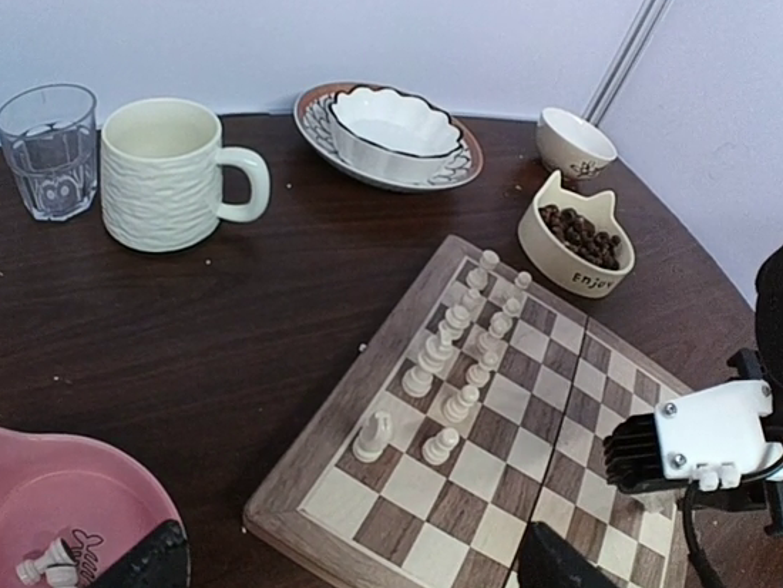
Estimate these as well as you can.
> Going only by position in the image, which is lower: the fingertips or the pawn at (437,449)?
The fingertips are lower in the image.
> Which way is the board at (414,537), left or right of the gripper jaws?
I'm going with right.
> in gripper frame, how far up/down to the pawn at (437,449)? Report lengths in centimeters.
The gripper's vertical error to the pawn at (437,449), expressed in its own frame, is 9.6 cm down.
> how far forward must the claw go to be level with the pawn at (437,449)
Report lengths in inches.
That'd be 5.5 in.
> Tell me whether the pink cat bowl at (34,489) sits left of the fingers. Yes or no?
yes
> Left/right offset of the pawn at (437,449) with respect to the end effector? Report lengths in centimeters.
For the pawn at (437,449): 4.7 cm to the right.
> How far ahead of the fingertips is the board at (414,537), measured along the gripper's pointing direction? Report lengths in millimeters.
About 100 mm along the axis.
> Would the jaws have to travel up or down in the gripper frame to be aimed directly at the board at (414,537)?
In the end effector's frame, the vertical direction toward the board at (414,537) is down.
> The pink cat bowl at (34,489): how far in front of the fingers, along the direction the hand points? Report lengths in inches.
Roughly 3.3 in.
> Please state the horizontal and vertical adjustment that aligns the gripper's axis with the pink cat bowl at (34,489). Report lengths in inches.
To line the gripper up with the pink cat bowl at (34,489) in its own frame, it should move 6.9 in to the left and 3.7 in down.
